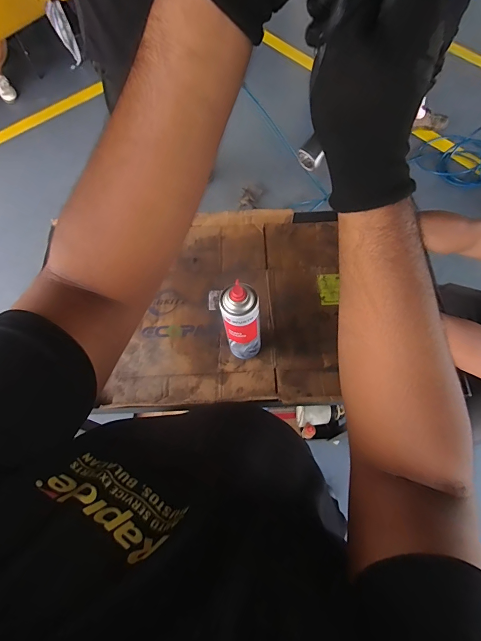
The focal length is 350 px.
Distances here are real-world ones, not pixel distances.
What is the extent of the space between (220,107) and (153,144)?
5.2cm

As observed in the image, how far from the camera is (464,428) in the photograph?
263 millimetres

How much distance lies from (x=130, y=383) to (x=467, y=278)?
1.66 metres

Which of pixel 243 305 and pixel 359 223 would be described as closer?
pixel 359 223

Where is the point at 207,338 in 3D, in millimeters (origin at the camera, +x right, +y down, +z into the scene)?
(-72, 40, 767)

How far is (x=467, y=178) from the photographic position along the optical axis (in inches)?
77.87

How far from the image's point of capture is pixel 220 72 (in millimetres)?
216

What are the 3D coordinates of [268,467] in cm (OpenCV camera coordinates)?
(2.9, 15.5, 37.3)

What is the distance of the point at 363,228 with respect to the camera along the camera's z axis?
0.771 ft

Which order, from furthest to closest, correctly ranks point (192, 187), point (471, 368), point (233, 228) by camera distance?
1. point (233, 228)
2. point (471, 368)
3. point (192, 187)

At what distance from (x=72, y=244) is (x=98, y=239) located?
0.082 ft

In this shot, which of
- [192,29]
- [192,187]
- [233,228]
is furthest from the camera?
[233,228]

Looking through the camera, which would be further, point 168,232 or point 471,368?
point 471,368

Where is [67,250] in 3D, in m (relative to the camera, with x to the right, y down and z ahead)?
(-0.135, -0.054, 0.275)

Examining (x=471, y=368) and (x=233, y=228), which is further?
(x=233, y=228)

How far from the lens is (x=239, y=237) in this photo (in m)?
0.87

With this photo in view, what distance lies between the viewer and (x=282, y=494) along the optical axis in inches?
13.63

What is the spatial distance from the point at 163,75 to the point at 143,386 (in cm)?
61.0

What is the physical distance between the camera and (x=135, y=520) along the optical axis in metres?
0.22

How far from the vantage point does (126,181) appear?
0.24 metres

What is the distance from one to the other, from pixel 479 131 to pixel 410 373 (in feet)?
7.99

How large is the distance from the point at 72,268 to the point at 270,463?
0.896 ft

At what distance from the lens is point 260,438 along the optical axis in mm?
405
